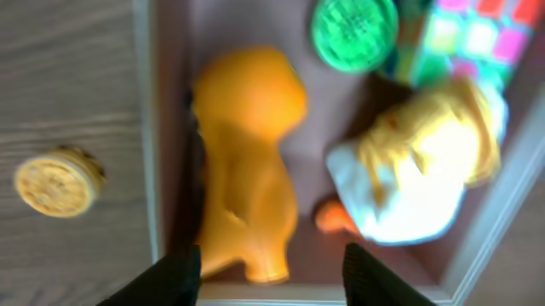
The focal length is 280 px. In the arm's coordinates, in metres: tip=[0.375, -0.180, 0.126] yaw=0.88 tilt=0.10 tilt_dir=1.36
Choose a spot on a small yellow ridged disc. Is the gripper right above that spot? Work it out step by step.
Small yellow ridged disc: at (60, 178)
Going straight down, the gripper lands at: (262, 174)
Offset right in the image: about -0.144 m
Offset up in the image: about -0.027 m
Image right, in the arm's axes = (cos(yaw), sin(yaw)) = (cos(0.88), sin(0.88)) = (0.637, 0.771)
Image up, in the arm's axes = (-sin(yaw), cos(yaw)) = (-0.771, 0.637)
Move = offset right * image right + offset up * image up = -0.144 * (0.637, 0.771) + (-0.027) * (-0.771, 0.637) = (-0.071, -0.128) m
New position = tip + move = (0.375, -0.180) + (-0.071, -0.128) = (0.304, -0.308) m
Distance to move = sqrt((-0.071)^2 + (-0.128)^2) = 0.146 m
Lined up (within 0.02 m)? 0.146 >= 0.02, so no
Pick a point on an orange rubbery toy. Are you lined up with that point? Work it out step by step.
Orange rubbery toy: at (250, 96)
Going straight down, the gripper lands at: (262, 174)
Offset right in the image: about -0.005 m
Offset up in the image: about 0.039 m
Image right, in the arm's axes = (cos(yaw), sin(yaw)) = (cos(0.88), sin(0.88)) = (0.637, 0.771)
Image up, in the arm's axes = (-sin(yaw), cos(yaw)) = (-0.771, 0.637)
Move = offset right * image right + offset up * image up = -0.005 * (0.637, 0.771) + 0.039 * (-0.771, 0.637) = (-0.033, 0.021) m
New position = tip + move = (0.375, -0.180) + (-0.033, 0.021) = (0.342, -0.159) m
Distance to move = sqrt((-0.033)^2 + 0.021^2) = 0.039 m
Lined up (within 0.02 m)? 0.039 >= 0.02, so no
